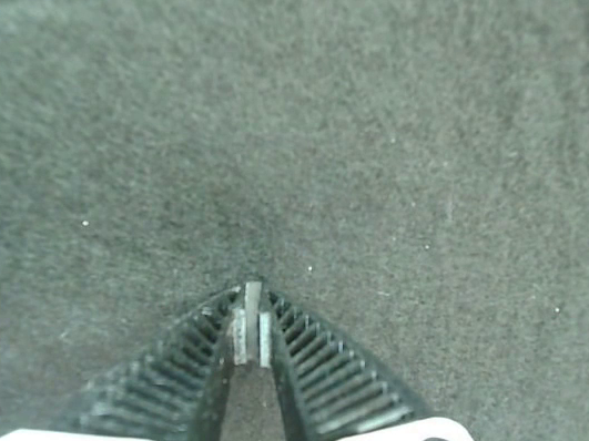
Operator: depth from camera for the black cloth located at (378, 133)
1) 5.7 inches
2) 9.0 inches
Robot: 1
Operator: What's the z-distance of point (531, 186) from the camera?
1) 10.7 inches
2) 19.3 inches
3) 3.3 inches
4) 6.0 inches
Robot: 4
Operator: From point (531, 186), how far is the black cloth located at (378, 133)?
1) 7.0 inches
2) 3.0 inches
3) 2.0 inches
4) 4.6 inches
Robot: 3
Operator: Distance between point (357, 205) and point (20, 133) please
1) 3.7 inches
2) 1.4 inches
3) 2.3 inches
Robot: 1
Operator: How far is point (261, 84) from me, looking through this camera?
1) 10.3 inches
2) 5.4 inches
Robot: 2
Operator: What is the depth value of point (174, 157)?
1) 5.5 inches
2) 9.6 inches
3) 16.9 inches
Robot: 1
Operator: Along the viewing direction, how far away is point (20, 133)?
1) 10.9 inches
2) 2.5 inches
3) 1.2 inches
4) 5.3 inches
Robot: 4
